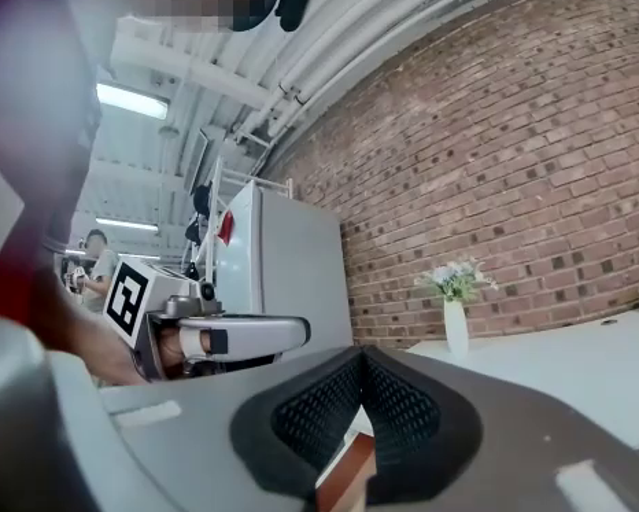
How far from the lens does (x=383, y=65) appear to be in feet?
3.66

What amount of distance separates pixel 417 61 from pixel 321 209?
1129 mm

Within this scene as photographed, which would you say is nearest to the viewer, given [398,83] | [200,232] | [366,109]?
[398,83]

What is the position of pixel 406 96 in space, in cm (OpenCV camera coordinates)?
(46.8, -94.5, 96.4)

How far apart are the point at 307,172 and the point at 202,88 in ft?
4.43

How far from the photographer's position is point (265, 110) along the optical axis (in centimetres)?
153.2

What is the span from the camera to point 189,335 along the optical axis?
16.0 centimetres

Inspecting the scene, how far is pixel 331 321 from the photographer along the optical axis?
1021 mm

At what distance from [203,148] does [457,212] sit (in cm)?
241.8

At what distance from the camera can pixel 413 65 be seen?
92.1 cm

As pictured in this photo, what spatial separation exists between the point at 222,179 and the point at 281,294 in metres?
1.01

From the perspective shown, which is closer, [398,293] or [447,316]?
[447,316]

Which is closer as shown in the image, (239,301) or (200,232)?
(239,301)

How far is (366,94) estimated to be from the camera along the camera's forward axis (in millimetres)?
1221

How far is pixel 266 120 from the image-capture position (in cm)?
175.0

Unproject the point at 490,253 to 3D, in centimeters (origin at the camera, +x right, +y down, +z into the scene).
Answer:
(65.4, -0.7, 63.5)

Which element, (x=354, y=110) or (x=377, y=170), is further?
(x=354, y=110)

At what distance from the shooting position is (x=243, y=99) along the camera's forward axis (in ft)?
5.29

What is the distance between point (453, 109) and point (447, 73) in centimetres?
26.8

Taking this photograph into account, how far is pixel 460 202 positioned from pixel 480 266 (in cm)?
29.3

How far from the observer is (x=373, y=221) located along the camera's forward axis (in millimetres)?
1113

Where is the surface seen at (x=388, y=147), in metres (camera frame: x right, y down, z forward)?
(0.373, -0.621, 1.052)

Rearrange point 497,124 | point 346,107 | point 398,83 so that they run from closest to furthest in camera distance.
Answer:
point 497,124 < point 398,83 < point 346,107
